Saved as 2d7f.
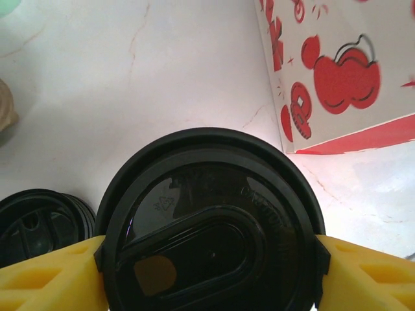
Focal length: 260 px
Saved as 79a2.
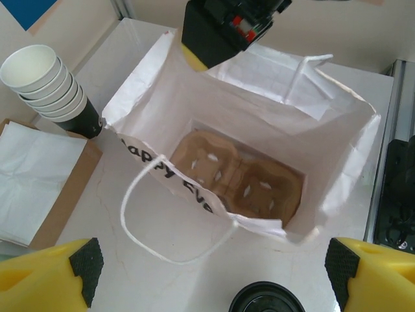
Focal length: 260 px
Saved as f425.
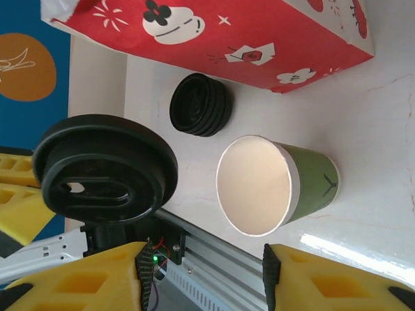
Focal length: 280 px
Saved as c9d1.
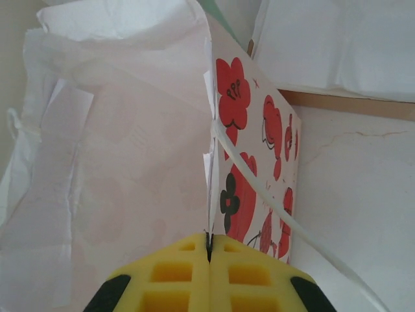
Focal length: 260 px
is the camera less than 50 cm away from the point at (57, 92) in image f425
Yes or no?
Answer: no
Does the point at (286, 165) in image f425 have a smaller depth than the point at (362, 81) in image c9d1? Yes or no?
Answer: yes
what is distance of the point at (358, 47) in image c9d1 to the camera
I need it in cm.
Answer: ~27.0 cm
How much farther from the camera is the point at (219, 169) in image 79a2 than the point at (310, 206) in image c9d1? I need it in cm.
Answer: 8.9 cm
